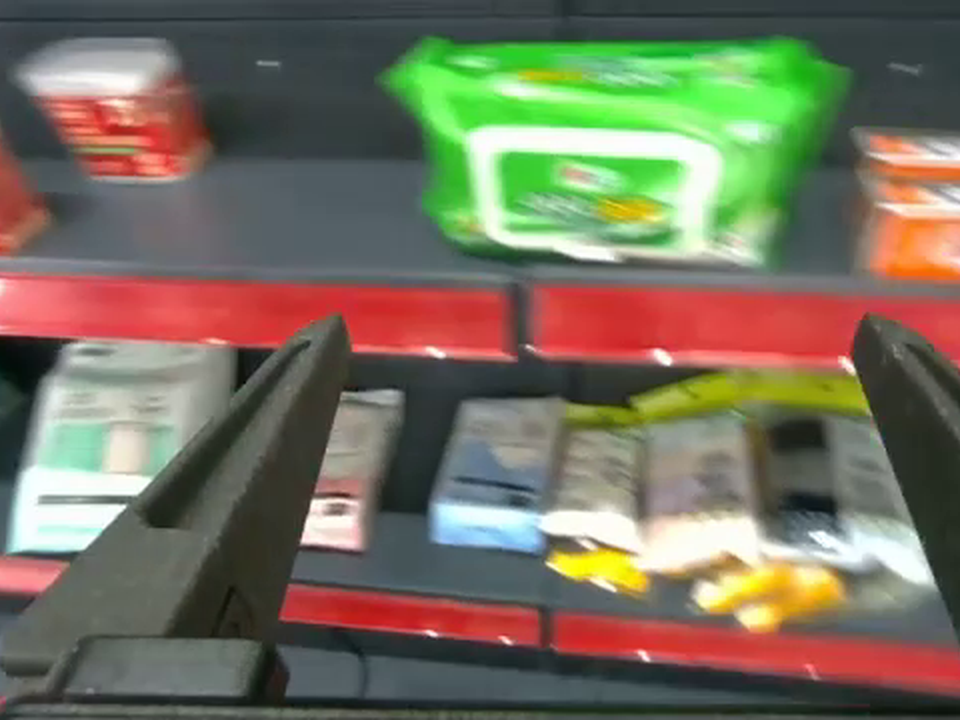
How far should the jaws open to grab the green wipes pack? Report lengths in cm.
Answer:
11.2
Estimate depth: the green wipes pack. Report lengths in cm.
Answer:
31.3
How much length does the green wipes pack have? Report lengths in cm.
Answer:
18.8
